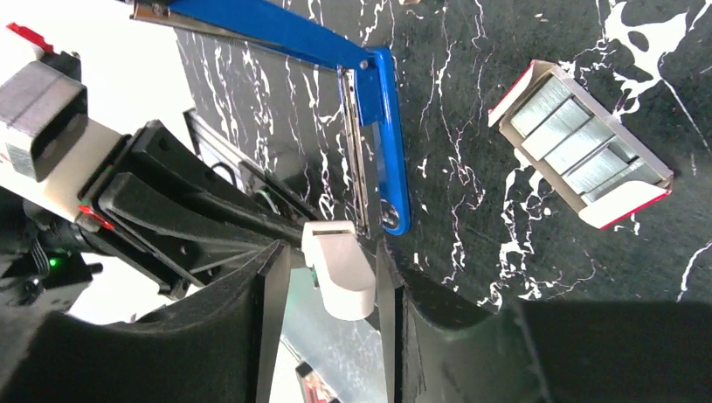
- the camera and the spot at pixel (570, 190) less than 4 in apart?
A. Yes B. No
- B.
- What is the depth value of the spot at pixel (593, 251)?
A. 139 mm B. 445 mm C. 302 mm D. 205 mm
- D.
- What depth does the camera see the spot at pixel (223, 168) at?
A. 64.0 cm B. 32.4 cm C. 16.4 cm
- A.
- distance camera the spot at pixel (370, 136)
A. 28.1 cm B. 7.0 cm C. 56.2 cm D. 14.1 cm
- A.
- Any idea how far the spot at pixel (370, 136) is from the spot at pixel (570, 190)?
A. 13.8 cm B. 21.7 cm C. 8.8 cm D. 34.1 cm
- A.
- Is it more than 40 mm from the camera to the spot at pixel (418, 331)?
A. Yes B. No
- A.
